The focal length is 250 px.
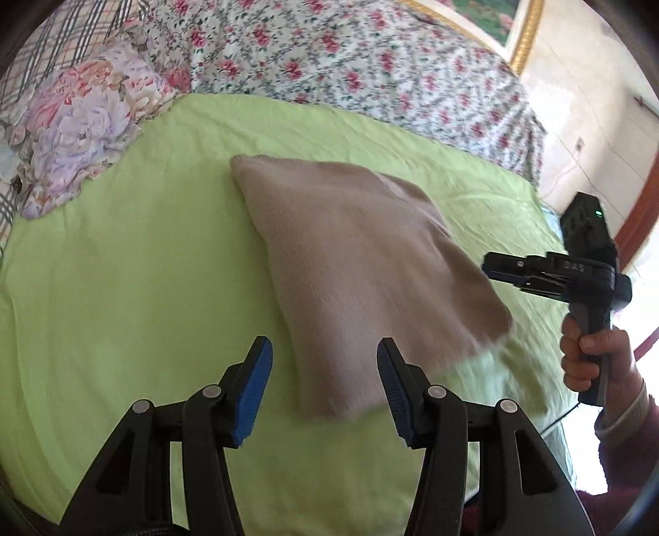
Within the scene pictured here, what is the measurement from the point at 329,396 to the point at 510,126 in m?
1.009

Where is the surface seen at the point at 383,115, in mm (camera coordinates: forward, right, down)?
(552, 149, -418)

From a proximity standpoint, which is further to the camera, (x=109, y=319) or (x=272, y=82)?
(x=272, y=82)

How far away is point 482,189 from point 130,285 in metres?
0.772

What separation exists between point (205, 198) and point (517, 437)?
0.350 metres

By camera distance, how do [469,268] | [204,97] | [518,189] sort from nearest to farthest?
1. [469,268]
2. [204,97]
3. [518,189]

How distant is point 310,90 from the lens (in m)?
0.487

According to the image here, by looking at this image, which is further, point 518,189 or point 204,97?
point 518,189

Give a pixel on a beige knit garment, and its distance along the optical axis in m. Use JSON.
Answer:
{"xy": [363, 264], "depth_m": 0.216}

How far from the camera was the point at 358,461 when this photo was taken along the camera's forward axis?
147 mm

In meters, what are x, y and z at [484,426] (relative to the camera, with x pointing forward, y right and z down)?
(0.058, 0.050, 0.047)

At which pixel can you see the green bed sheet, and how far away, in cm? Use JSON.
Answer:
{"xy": [123, 288], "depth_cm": 17.9}

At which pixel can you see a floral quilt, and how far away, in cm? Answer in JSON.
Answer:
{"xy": [350, 69], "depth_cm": 44.8}

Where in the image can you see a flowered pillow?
(82,136)

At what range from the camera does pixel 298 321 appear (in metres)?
0.180

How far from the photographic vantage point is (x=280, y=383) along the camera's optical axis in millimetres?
174

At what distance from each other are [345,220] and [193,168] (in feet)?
0.820

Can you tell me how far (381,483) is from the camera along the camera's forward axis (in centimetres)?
13.8

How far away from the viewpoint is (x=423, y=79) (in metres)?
0.485

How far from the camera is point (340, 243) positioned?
8.57 inches

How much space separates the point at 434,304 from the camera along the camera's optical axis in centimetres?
22.0
